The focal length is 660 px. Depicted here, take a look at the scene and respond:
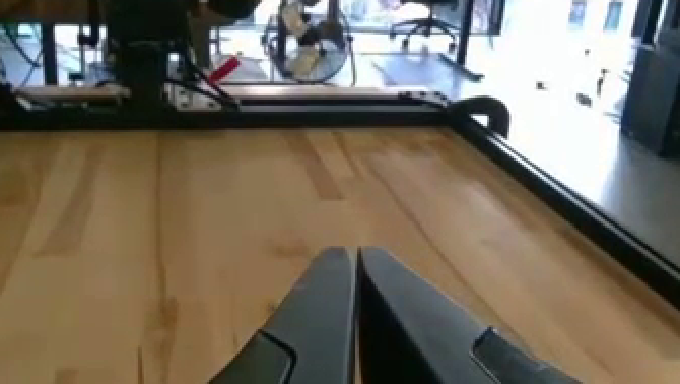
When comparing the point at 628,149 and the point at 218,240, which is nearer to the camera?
the point at 218,240

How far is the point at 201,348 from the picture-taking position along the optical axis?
15.25 inches

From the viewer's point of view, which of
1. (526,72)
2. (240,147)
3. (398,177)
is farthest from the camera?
(526,72)

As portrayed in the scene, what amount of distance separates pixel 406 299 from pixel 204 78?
0.720 metres

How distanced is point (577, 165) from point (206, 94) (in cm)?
281.6

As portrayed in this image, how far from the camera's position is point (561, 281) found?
49.1 cm

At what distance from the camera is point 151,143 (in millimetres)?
693

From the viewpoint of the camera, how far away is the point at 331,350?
70 millimetres

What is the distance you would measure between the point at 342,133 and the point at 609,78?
13.421 ft

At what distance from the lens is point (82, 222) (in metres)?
0.519

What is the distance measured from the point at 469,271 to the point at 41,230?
32.7 cm

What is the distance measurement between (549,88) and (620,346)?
177.44 inches

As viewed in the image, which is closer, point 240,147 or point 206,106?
point 240,147

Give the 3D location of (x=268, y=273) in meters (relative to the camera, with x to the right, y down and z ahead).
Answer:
(-0.051, 0.057, 0.470)

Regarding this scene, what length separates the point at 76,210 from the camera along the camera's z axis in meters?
0.537

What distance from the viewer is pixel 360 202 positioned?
0.593m

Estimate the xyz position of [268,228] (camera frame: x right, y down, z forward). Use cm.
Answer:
(-5.8, 2.9, 53.3)

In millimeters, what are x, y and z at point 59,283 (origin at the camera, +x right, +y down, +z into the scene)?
(-189, 61, 437)

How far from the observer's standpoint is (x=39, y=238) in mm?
489

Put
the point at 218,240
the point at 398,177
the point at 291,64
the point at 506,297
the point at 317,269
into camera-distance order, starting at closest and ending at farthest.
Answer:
the point at 317,269 < the point at 506,297 < the point at 218,240 < the point at 398,177 < the point at 291,64

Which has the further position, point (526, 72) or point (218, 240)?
point (526, 72)

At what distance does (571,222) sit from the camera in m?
0.586

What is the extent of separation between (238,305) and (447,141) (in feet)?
1.343
